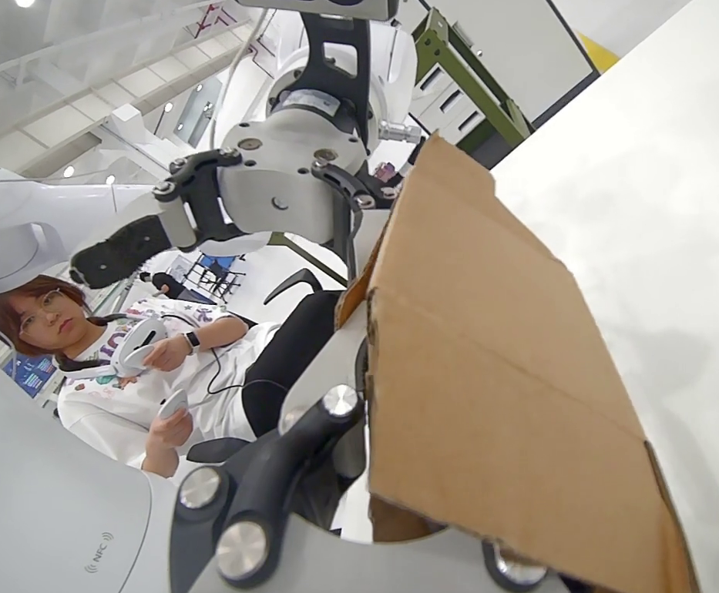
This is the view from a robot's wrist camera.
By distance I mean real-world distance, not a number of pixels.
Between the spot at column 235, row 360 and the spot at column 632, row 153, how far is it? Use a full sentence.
The segment joining the spot at column 632, row 153 and the spot at column 235, row 360 has a length of 0.909 metres.
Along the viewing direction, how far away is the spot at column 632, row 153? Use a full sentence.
The spot at column 632, row 153 lies at roughly 0.305 metres from the camera.
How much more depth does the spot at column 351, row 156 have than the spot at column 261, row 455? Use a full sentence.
From the viewpoint, the spot at column 351, row 156 is farther than the spot at column 261, row 455 by approximately 0.111 metres.
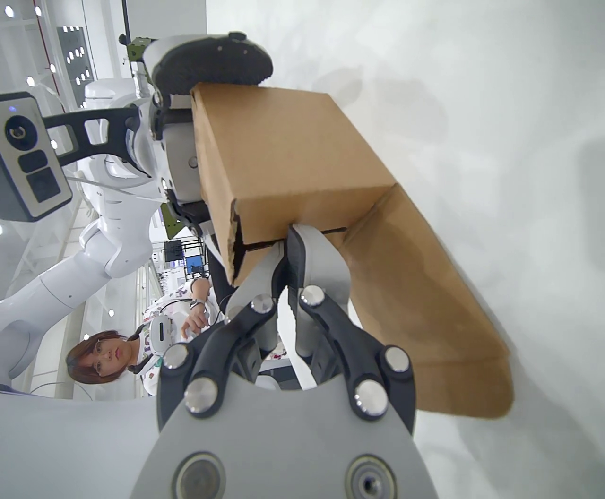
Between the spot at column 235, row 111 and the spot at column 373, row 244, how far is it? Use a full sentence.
The segment joining the spot at column 373, row 244 and the spot at column 235, row 111 has a length of 0.099 metres.
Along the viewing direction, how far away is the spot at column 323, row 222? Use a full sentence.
The spot at column 323, row 222 lies at roughly 0.118 metres from the camera.
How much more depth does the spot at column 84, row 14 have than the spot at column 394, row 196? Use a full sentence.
From the viewpoint, the spot at column 84, row 14 is farther than the spot at column 394, row 196 by approximately 3.445 metres.
